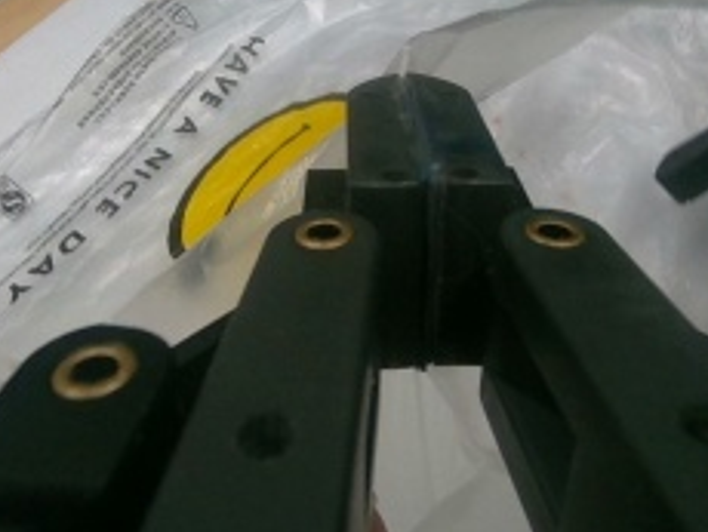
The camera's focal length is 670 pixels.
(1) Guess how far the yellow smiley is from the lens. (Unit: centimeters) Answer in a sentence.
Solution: Relative to the camera, the yellow smiley sits at a depth of 32.5 cm.
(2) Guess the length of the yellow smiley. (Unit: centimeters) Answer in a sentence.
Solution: The span of the yellow smiley along its longest direction is 10.9 cm.
